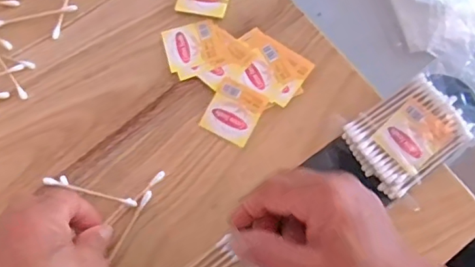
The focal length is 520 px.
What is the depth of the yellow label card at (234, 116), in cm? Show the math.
Opposite edges: (247, 87), (219, 137)
Physical size: about 4.3 cm
Size in the image = sqrt((247 - 219)^2 + (137 - 87)^2) = 57 px
Depth = focal length * physical size / size in the image = 520 * 4.3 / 57 = 39.2 cm
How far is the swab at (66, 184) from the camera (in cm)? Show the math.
Opposite edges: (44, 177), (137, 202)
Physical size: about 6.9 cm
Size in the image = sqrt((137 - 44)^2 + (202 - 177)^2) = 96 px
Depth = focal length * physical size / size in the image = 520 * 6.9 / 96 = 37.4 cm
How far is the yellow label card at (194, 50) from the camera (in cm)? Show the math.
Opposite edges: (163, 44), (221, 29)
Physical size: about 4.8 cm
Size in the image = sqrt((221 - 163)^2 + (44 - 29)^2) = 60 px
Depth = focal length * physical size / size in the image = 520 * 4.8 / 60 = 41.6 cm
